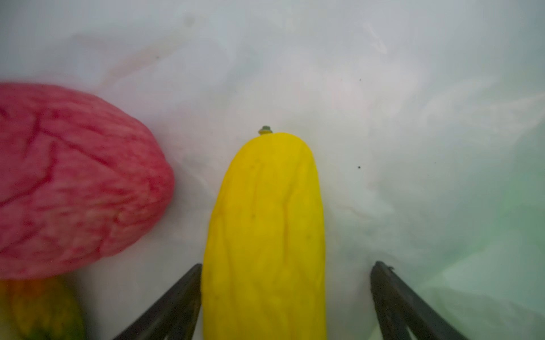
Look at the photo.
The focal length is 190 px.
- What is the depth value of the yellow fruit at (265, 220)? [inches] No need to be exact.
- About 3 in
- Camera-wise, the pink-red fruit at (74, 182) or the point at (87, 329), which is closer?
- The pink-red fruit at (74, 182)
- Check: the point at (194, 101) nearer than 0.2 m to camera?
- Yes
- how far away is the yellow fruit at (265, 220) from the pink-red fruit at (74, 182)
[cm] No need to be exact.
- About 6 cm
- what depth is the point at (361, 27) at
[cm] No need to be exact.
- About 12 cm
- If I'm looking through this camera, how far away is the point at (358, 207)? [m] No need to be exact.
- About 0.11 m
